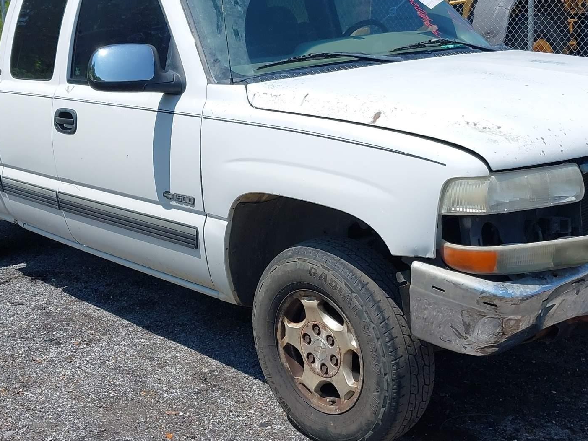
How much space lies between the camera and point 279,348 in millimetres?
3749

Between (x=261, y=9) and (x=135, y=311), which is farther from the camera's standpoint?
(x=135, y=311)

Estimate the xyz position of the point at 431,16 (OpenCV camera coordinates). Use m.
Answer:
(0.71, -1.06, 4.61)

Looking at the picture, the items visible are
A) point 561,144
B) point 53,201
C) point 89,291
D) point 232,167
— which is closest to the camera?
point 561,144

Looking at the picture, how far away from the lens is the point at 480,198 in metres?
2.92

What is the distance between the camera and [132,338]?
5011mm

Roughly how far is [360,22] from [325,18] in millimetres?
199

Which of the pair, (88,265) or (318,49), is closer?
(318,49)

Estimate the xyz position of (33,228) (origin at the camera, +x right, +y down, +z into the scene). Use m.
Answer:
(-1.56, 0.05, 5.35)

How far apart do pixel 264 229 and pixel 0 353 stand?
1818 millimetres

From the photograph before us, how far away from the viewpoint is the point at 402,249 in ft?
10.2

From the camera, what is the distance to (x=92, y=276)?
620 centimetres

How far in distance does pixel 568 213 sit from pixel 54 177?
2.84m

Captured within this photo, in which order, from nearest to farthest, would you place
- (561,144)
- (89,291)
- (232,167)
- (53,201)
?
(561,144) → (232,167) → (53,201) → (89,291)

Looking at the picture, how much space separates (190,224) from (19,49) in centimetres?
194

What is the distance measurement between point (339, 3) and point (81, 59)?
140 centimetres

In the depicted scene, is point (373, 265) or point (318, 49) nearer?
point (373, 265)

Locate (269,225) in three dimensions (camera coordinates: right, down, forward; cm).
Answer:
(-11, 2, 403)

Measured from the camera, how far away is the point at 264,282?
3.71 metres

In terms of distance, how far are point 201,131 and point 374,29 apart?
1.11m

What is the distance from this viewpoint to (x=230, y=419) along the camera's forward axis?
3.99m

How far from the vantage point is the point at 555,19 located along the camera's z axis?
11836 millimetres

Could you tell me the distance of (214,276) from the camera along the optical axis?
4.03 m
